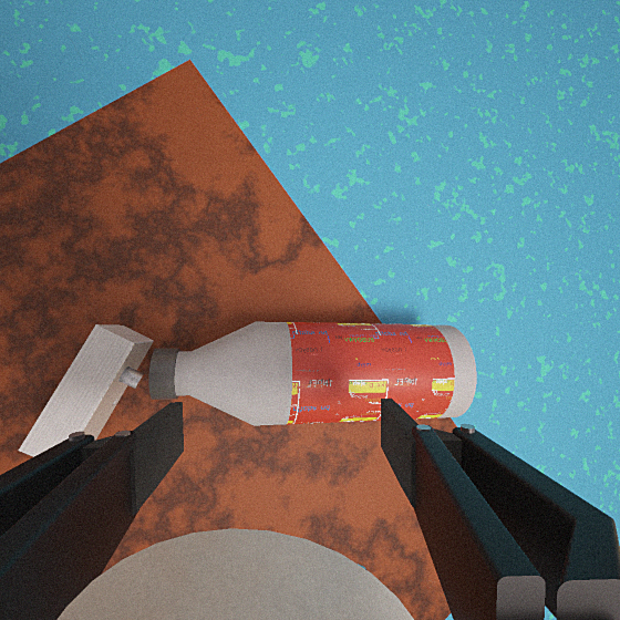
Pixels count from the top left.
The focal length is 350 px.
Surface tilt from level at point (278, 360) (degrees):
19
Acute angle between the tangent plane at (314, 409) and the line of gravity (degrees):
55
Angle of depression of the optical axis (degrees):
78
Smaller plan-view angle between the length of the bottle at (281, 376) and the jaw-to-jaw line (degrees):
2
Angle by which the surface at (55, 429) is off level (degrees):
0
